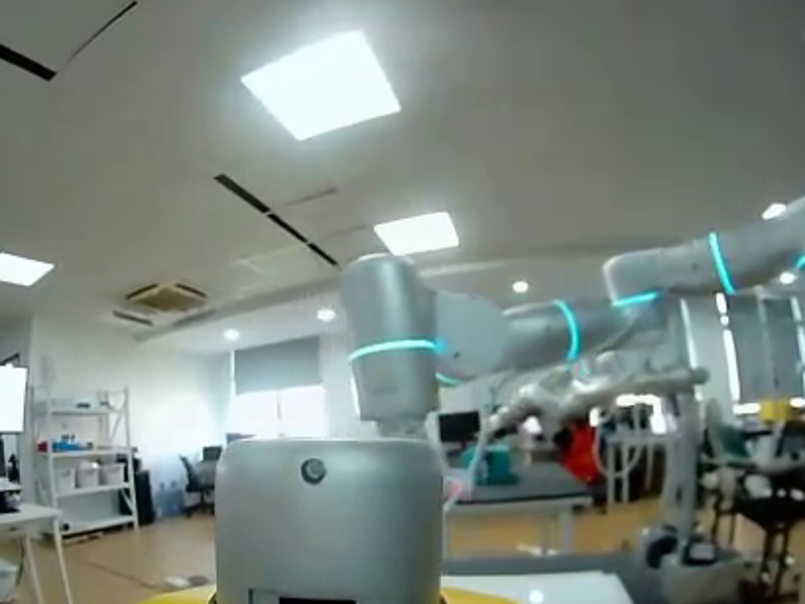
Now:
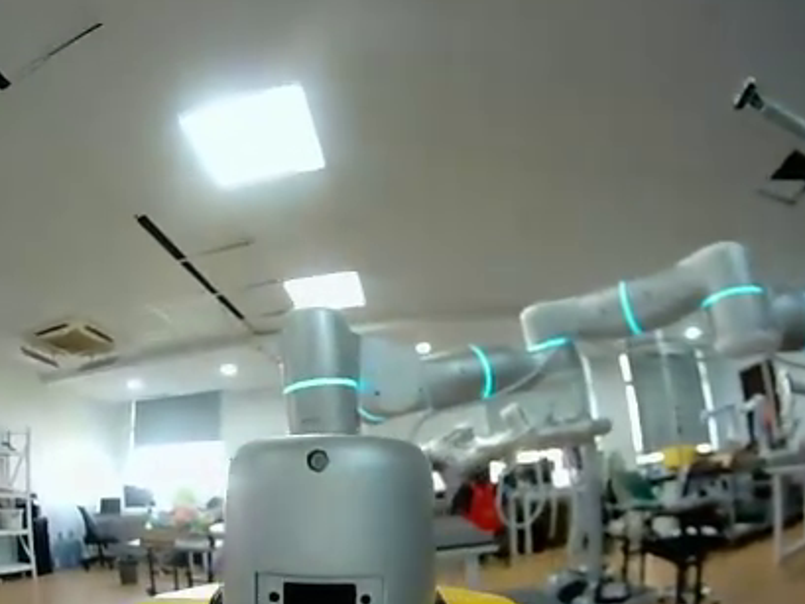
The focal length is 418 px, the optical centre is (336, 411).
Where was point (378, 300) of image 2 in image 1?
[473, 240]
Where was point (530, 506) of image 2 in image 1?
[628, 453]
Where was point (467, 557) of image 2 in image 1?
[560, 508]
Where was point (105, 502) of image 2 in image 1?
[207, 451]
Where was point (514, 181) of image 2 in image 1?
[597, 116]
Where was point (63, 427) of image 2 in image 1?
[163, 382]
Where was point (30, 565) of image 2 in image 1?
[132, 517]
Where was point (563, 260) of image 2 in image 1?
[655, 197]
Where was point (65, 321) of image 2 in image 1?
[155, 282]
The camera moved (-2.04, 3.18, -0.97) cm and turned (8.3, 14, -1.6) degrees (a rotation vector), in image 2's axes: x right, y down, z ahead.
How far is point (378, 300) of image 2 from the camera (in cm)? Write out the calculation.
In image 1: (473, 240)
Lens distortion: too large to triangulate
Estimated depth ≈ 372.7 cm
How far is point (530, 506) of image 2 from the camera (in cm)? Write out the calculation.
In image 1: (628, 453)
Lens distortion: too large to triangulate
Estimated depth ≈ 459.4 cm
